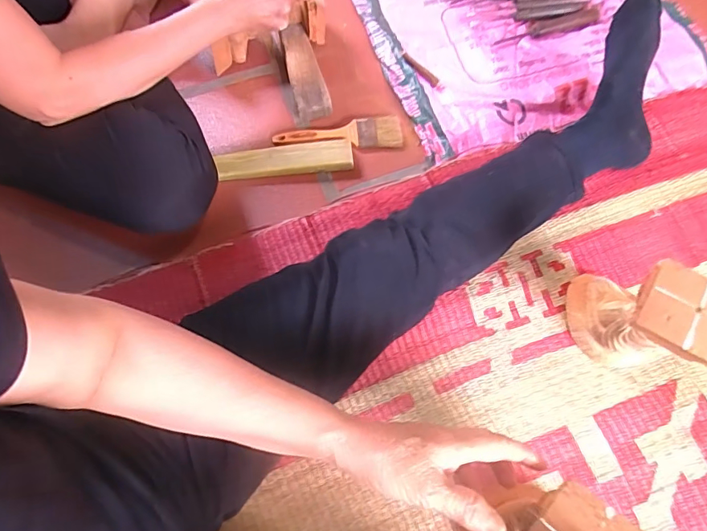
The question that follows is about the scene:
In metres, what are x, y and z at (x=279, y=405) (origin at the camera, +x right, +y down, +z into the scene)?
(-0.055, 0.103, 0.350)

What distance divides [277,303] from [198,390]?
13.2cm

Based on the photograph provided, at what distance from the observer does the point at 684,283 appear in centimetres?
40.3

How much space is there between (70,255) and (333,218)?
1.107ft

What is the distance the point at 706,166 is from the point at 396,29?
0.477 meters

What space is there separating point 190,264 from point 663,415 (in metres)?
0.580

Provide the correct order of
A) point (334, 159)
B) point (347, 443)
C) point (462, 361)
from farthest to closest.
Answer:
point (334, 159), point (462, 361), point (347, 443)

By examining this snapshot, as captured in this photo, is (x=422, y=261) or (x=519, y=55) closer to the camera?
(x=422, y=261)

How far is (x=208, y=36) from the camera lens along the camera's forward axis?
54.7 cm

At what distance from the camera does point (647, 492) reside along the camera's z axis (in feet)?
1.678

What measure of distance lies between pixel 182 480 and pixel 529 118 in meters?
0.606

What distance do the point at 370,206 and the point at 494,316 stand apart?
208 millimetres

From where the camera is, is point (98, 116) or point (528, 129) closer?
point (98, 116)

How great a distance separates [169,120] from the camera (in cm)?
51.6

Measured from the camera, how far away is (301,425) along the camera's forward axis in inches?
13.64

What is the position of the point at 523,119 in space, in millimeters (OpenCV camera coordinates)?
(239, -207, 647)

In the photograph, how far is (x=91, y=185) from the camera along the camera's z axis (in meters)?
0.507

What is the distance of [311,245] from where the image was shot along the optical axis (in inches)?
23.54

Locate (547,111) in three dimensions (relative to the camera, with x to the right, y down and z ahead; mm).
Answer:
(274, -219, 649)

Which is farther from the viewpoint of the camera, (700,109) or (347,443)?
(700,109)

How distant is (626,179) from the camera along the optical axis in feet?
2.021

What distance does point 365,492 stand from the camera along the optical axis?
0.515 meters

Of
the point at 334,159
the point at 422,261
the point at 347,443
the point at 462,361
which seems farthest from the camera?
the point at 334,159
